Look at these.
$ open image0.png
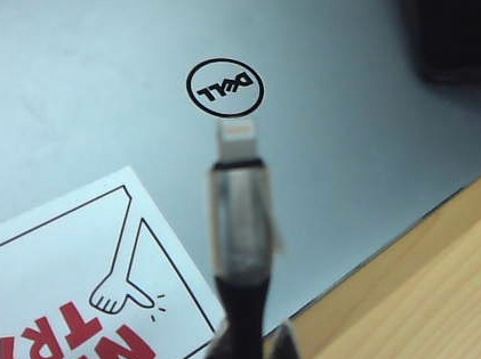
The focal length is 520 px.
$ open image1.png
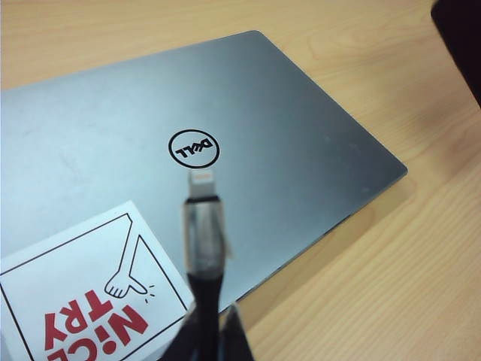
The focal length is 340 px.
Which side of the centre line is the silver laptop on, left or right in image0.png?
left
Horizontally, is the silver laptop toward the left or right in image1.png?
left
